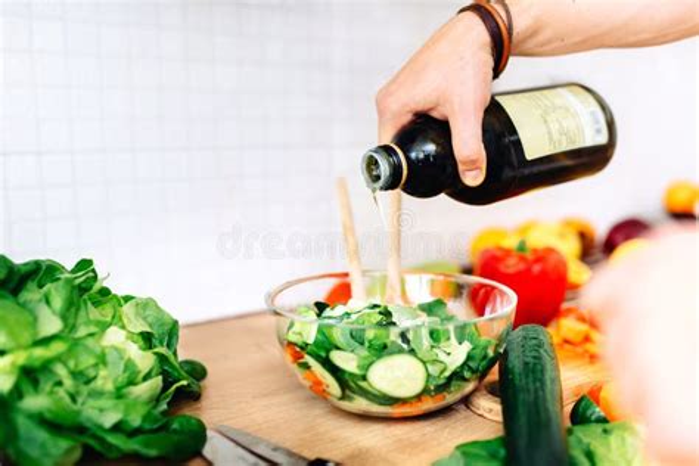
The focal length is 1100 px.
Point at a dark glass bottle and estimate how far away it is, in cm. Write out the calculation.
Position in the image: (509, 146)
Edges: (364, 176), (612, 123)
Apparent span = √((612 - 364)² + (176 - 123)²) = 254 px
Actual span ≈ 25.2 cm
Distance = focal length × actual span / apparent span = 1100 × 25.2 / 254 = 109.1 cm
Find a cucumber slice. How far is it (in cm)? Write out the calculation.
Position in the image: (398, 375)
Edges: (367, 373), (426, 378)
Apparent span = √((426 - 367)² + (378 - 373)²) = 59 px
Actual span ≈ 5.1 cm
Distance = focal length × actual span / apparent span = 1100 × 5.1 / 59 = 95.1 cm
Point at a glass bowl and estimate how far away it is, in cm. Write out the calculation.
Position in the image: (394, 348)
Edges: (279, 342), (503, 339)
Apparent span = √((503 - 279)² + (342 - 339)²) = 224 px
Actual span ≈ 20.0 cm
Distance = focal length × actual span / apparent span = 1100 × 20.0 / 224 = 98.2 cm
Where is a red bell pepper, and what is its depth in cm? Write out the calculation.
Position in the image: (528, 279)
Edges: (482, 251), (562, 303)
Apparent span = √((562 - 482)² + (303 - 251)²) = 95 px
Actual span ≈ 10.9 cm
Distance = focal length × actual span / apparent span = 1100 × 10.9 / 95 = 126.2 cm
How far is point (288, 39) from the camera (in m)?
1.303
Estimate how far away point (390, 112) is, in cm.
110.6
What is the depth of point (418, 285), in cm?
115.2
